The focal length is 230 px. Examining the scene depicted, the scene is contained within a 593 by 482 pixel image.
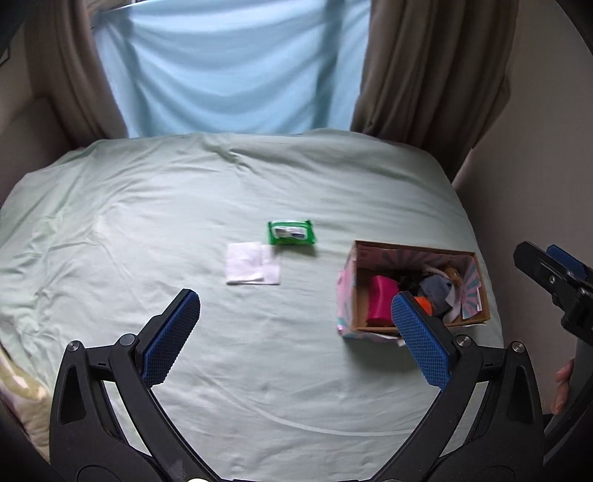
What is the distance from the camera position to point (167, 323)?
0.08m

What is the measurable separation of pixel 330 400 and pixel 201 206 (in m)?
0.56

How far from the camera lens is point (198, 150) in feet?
2.35

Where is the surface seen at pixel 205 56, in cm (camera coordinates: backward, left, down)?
(-63.4, 34.2, -68.8)

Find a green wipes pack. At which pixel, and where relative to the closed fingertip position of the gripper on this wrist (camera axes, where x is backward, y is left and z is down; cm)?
(292,233), offset (-37.6, 0.1, -3.5)

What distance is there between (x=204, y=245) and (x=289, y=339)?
0.950 feet

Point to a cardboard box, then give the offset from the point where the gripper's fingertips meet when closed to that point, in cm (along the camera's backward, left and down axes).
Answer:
[482,297], offset (-20.3, -39.4, 9.8)

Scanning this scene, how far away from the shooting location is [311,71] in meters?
0.71

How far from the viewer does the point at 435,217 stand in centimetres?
60.8

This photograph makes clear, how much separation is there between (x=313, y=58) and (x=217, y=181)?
0.58 m

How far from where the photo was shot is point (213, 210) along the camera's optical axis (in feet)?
1.88

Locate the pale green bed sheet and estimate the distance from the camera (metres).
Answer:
[185, 193], 0.607 metres

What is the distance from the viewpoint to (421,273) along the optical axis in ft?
1.45

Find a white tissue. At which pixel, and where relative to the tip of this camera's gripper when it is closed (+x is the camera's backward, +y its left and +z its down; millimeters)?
[252, 263], offset (-361, 89, 33)

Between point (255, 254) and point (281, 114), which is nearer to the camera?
point (255, 254)

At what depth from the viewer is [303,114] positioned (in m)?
0.86

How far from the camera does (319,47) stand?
62.2 centimetres

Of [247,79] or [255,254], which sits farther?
[247,79]

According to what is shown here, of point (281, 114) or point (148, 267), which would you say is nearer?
point (148, 267)

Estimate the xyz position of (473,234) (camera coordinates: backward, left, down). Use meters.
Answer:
(-0.578, -0.600, 0.005)

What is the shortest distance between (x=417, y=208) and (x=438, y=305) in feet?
1.13

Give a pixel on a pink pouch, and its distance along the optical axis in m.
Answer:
[382, 300], 0.403 m
